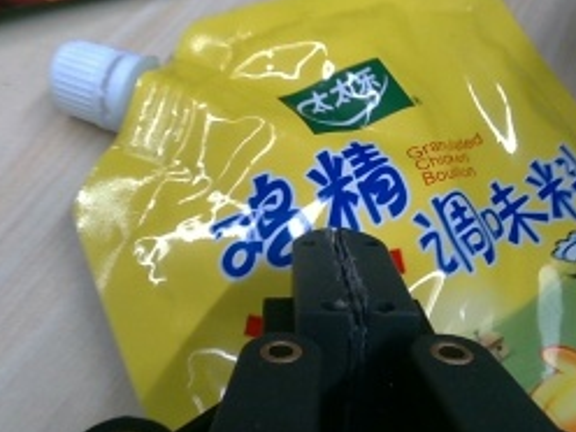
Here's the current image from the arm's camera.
Q: What's the 3D distance the white cap at pixel <94, 75> to the spot at pixel <296, 416> (centimeters)?
A: 10.3
Q: How far away from the viewer does the white cap at pixel <94, 75> sit (centimeters)?
A: 12.7
Q: depth of the spot at pixel <180, 363>
(Unit: centimeters)
A: 9.0
